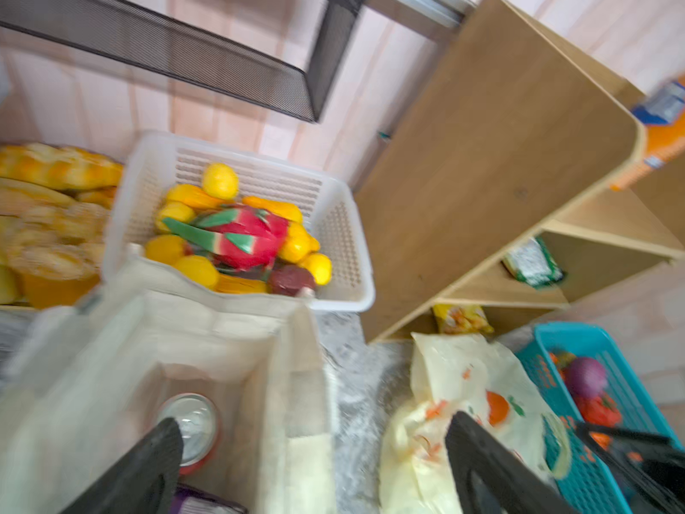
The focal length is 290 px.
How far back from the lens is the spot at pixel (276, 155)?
53.3 centimeters
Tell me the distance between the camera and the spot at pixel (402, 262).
44.2 centimeters
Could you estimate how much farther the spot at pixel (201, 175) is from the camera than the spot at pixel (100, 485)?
40.8 centimeters
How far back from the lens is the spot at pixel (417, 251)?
41.7 centimeters
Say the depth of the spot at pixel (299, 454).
17.3 centimeters
